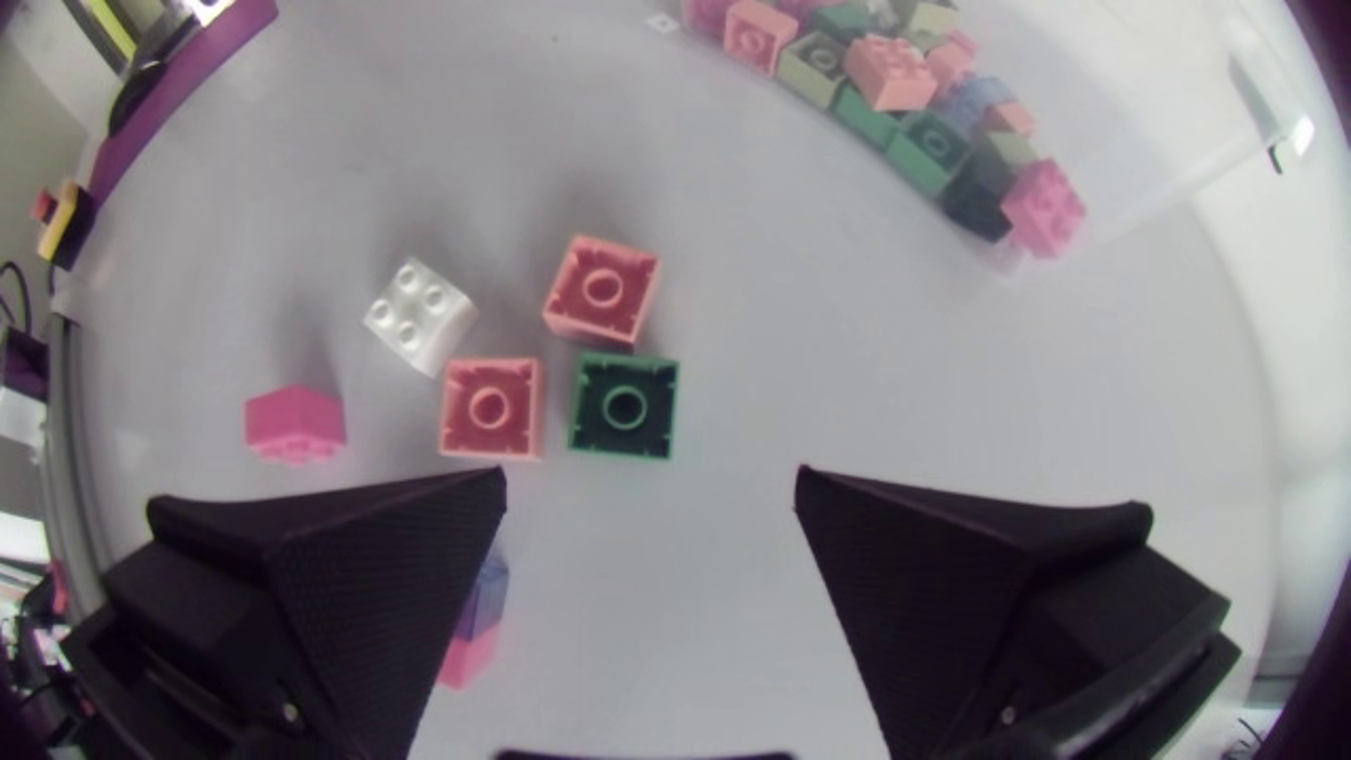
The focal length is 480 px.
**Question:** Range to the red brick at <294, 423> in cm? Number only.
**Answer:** 13.1

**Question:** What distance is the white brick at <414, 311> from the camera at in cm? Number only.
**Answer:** 15.6

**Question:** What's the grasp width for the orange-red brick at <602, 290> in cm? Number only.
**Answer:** 3.2

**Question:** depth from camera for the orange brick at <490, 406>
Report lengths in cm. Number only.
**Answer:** 14.9

